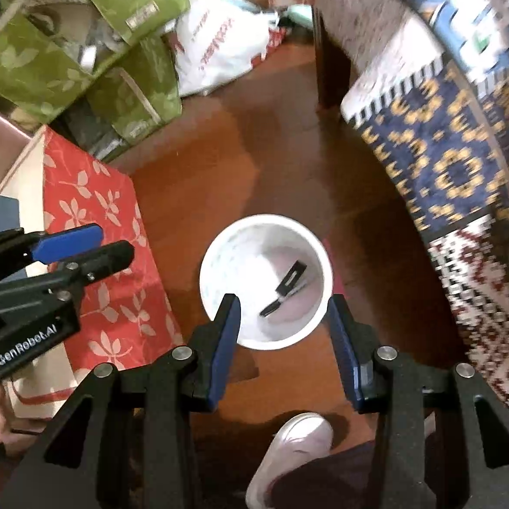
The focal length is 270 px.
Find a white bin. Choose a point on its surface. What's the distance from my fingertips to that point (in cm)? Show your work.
Where the fingertips would meet: pixel (282, 310), depth ≈ 12.9 cm
White bin: pixel (219, 253), depth ≈ 39.1 cm
Forward = object depth - fingertip depth = 39.1 - 12.9 = 26.2 cm
Right of the fingertips ≈ -9.2 cm
Down from the fingertips ≈ -1.2 cm
Total distance = sqrt(forward^2 + right^2 + down^2) = sqrt(26.2^2 + (-9.2)^2 + (-1.2)^2) = 27.8 cm
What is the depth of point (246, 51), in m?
0.606
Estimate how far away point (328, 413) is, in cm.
47.9
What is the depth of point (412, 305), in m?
0.501
